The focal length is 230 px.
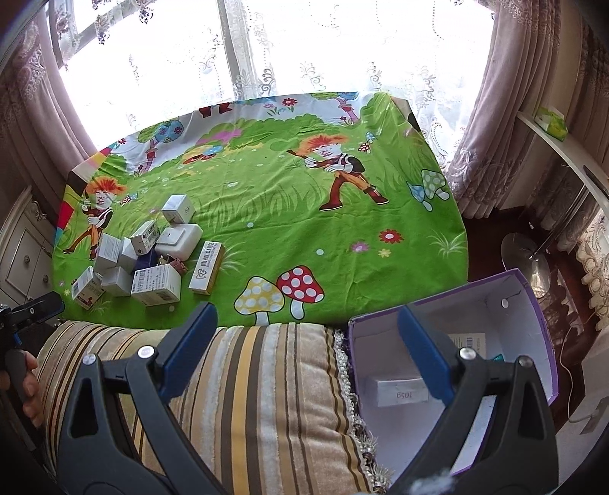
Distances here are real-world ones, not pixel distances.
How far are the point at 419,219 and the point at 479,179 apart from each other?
76.5 centimetres

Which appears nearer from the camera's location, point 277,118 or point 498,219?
point 277,118

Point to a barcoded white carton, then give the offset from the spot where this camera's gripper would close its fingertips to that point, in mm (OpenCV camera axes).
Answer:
(470, 340), offset (241, 119, 134)

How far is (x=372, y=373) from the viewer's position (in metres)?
0.29

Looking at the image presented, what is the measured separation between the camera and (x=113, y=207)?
0.44 metres

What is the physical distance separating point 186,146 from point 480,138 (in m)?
1.02

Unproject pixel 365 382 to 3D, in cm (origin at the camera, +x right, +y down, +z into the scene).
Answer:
(8.3, 20.9, 28.2)

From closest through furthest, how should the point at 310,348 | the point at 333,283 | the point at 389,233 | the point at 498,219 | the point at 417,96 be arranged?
the point at 310,348 → the point at 333,283 → the point at 389,233 → the point at 417,96 → the point at 498,219

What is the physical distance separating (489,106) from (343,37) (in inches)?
22.16

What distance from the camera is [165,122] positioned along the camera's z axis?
582 millimetres

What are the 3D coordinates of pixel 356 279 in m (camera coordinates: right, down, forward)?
(0.062, 0.054, 0.291)

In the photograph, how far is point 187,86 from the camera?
58.6 cm

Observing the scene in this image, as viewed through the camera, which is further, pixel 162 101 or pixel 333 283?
pixel 162 101

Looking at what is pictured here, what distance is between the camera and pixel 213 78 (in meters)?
0.60

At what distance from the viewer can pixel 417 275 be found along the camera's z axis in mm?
285

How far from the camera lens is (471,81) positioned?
58.3 cm

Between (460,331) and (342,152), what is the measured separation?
1.383 ft

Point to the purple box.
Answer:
(533,304)

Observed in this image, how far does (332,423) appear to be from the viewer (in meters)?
0.14
